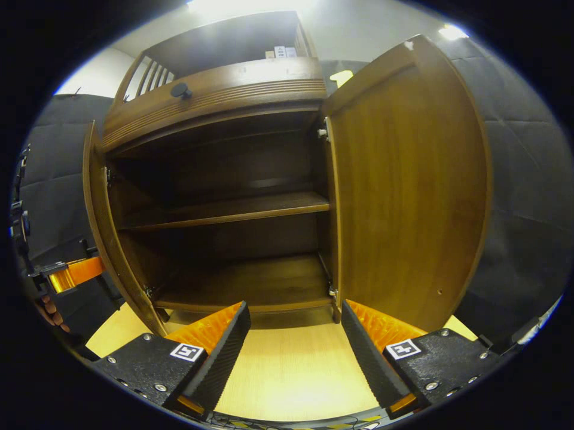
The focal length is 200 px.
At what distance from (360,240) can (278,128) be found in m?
0.443

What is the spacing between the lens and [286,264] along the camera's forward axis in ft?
2.108

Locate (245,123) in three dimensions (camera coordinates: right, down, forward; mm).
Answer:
(-97, -237, 386)

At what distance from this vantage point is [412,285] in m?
0.147

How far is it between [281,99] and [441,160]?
0.977ft

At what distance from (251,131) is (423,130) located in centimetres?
49.4

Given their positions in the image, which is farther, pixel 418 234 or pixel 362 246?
pixel 362 246

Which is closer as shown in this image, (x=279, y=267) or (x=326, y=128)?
(x=326, y=128)

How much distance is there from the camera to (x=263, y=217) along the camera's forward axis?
1.126ft

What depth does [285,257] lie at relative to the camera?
0.703 meters

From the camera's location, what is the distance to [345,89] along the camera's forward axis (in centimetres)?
19.8

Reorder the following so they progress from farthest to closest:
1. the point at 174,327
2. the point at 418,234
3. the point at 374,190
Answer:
1. the point at 174,327
2. the point at 374,190
3. the point at 418,234

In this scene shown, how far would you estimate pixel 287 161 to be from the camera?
0.633 meters

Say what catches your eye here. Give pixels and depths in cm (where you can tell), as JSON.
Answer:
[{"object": "bottom board", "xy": [245, 280], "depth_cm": 55.4}, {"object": "wooden shoe cabinet", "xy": [222, 89], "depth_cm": 28.4}, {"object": "round dark knob", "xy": [180, 91], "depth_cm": 25.3}, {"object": "pale floor", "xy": [294, 369]}]

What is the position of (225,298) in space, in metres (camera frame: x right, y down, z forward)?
(-0.170, 0.259, 0.459)

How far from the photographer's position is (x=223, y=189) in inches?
25.66

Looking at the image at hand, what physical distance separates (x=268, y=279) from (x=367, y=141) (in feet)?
1.655

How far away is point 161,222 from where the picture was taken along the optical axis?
36.5 cm
